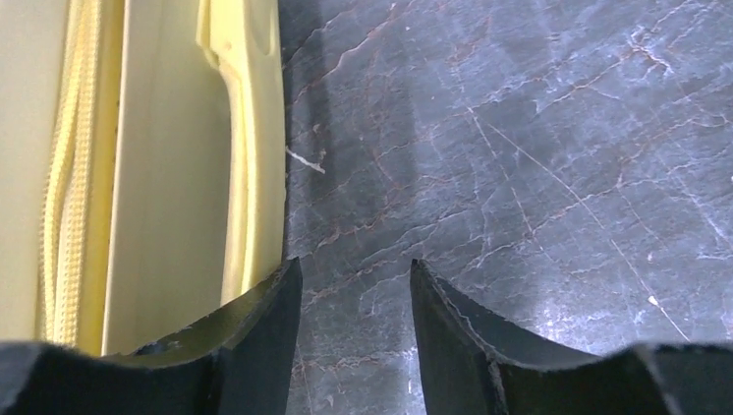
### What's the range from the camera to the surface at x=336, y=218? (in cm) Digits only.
20.6

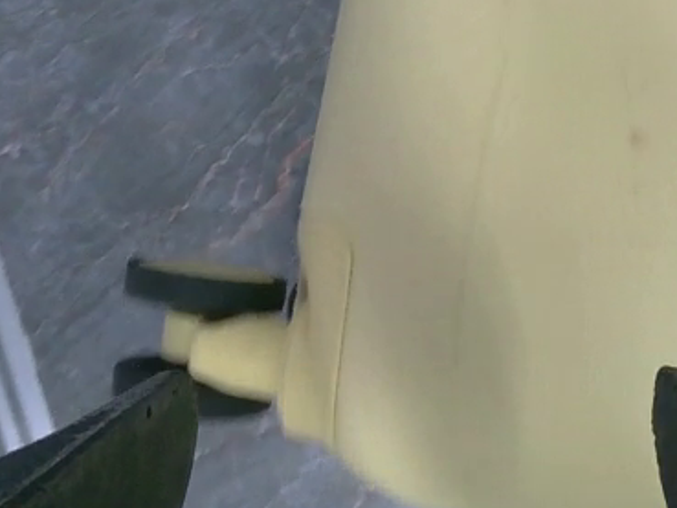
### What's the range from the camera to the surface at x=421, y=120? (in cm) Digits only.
21.8

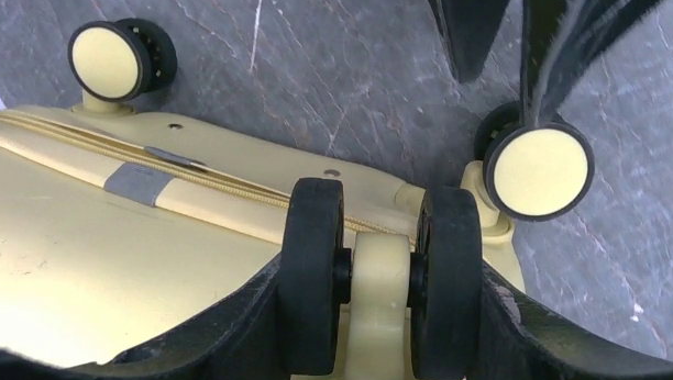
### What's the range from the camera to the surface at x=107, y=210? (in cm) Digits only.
22.4

